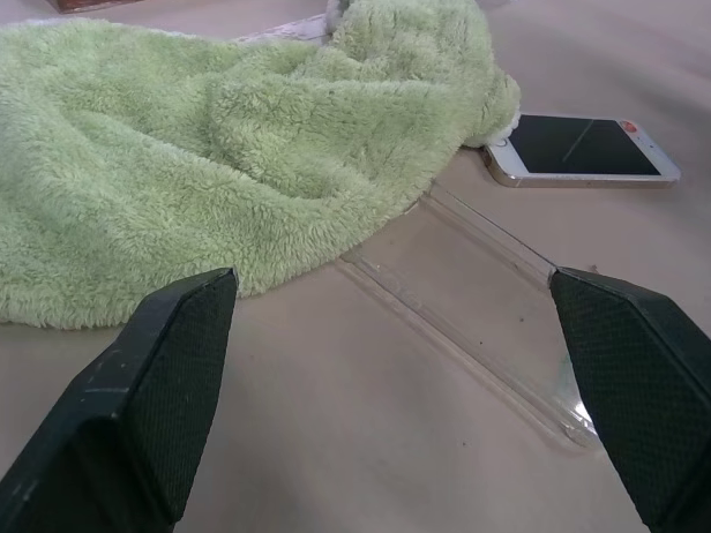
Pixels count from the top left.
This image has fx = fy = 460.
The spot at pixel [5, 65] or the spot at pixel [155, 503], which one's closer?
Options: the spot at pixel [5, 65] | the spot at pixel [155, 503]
the spot at pixel [155, 503]
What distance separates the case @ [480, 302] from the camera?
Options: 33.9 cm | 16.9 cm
16.9 cm
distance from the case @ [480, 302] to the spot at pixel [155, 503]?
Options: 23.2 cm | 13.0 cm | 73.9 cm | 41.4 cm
13.0 cm
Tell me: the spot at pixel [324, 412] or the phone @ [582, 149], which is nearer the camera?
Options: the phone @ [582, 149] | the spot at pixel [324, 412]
the spot at pixel [324, 412]
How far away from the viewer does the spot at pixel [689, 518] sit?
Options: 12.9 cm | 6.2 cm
6.2 cm
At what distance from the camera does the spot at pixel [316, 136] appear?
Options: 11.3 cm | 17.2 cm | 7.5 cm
17.2 cm
